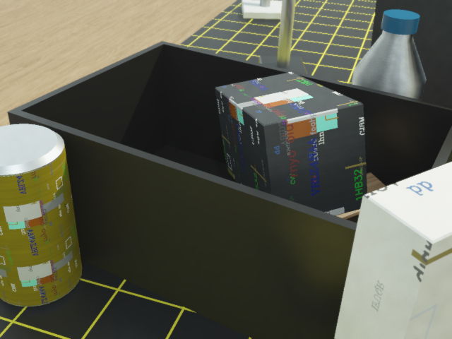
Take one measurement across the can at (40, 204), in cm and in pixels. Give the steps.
Physical size ≈ 13.1 cm
Opposite edges: (40, 126), (40, 305)
Size in pixels = 305 − 126 = 179 px
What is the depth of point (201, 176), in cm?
33.7
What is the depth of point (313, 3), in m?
1.162
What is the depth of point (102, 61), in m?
3.166
